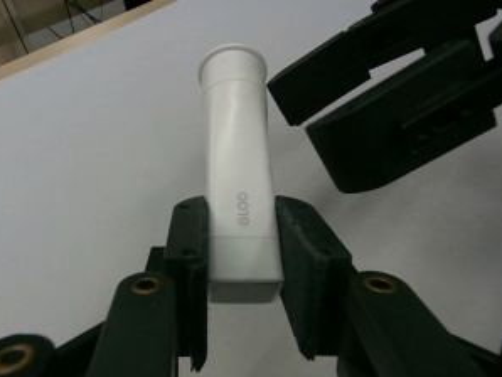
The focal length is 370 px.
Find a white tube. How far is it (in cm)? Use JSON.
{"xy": [246, 266], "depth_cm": 8.0}
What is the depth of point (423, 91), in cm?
8.8
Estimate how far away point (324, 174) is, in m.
0.220
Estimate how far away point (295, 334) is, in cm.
7.9
